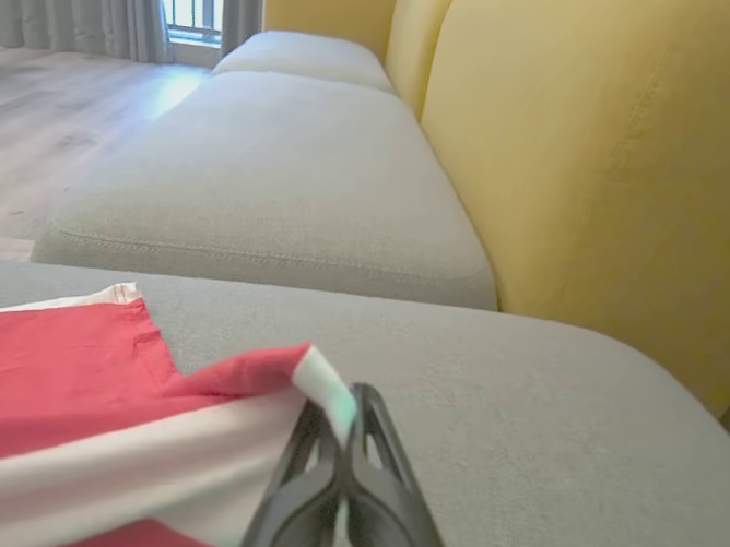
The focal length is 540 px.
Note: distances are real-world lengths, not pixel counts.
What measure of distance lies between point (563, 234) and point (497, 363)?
0.253 metres

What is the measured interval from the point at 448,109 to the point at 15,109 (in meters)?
1.906

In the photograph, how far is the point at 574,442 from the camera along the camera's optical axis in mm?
344

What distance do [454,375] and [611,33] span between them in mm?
418

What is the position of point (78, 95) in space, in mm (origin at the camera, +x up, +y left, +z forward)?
(822, 1332, 2564)

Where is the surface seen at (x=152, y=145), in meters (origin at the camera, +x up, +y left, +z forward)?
(0.189, 0.317, 0.822)

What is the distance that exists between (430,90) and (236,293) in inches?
48.10

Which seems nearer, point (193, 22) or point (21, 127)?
point (21, 127)

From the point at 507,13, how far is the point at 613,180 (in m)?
0.525

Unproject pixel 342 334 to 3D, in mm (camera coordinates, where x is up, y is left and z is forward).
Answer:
(-47, 17, 408)

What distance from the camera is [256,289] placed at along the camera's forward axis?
0.464 meters

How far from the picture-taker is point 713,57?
512mm

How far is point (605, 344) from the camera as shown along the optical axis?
1.659 feet

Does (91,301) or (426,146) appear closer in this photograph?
(91,301)

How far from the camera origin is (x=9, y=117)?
2.127m

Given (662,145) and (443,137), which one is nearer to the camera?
(662,145)

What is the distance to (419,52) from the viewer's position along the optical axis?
1.706 meters

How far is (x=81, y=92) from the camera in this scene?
8.577 ft

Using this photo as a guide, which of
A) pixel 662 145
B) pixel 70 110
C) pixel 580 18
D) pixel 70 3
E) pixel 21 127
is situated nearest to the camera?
pixel 662 145

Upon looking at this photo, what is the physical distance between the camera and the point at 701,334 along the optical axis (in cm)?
62.5

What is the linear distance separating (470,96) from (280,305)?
2.547ft

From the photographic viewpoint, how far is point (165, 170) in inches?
28.50

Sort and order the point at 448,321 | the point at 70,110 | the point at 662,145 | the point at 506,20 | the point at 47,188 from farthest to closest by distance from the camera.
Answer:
the point at 70,110 > the point at 47,188 > the point at 506,20 > the point at 662,145 > the point at 448,321
